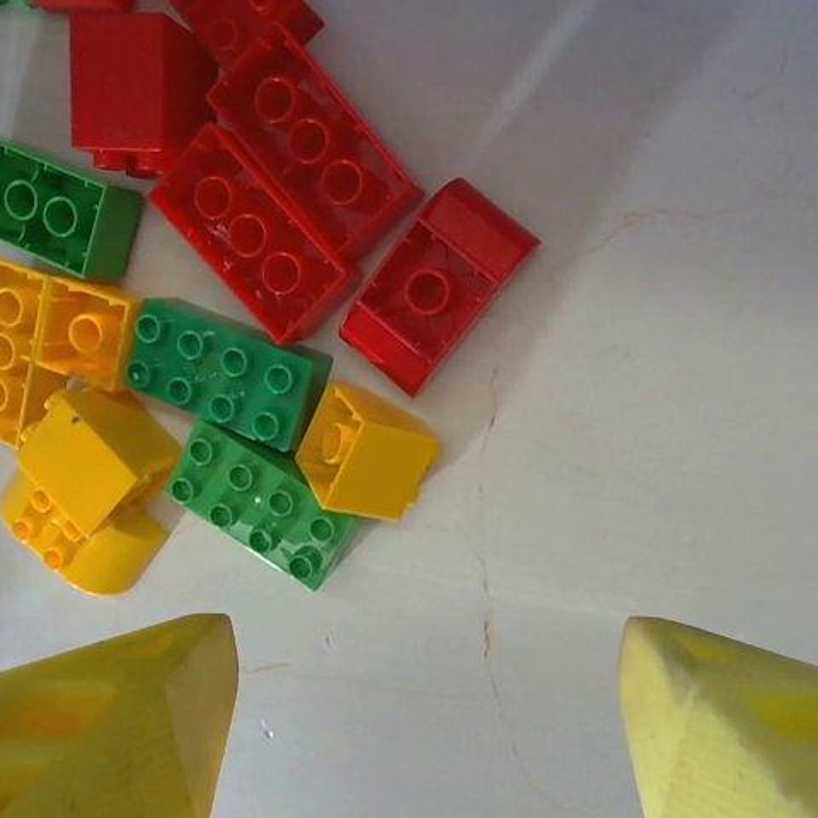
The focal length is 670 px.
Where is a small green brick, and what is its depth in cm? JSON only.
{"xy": [239, 484], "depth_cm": 22.2}
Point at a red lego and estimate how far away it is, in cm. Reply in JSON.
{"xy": [462, 247], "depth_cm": 19.2}
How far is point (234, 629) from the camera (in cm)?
25.6
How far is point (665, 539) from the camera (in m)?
0.214
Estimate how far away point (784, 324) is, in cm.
19.5
